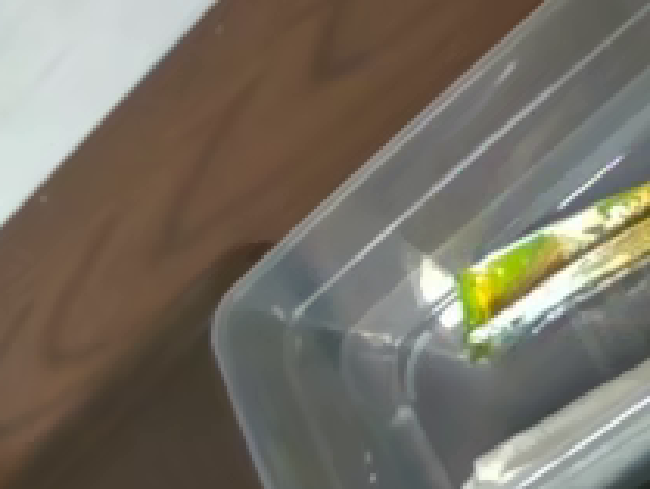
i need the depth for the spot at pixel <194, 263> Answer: 55.8 cm
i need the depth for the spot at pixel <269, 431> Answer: 37.6 cm
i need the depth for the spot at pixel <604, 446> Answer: 33.3 cm
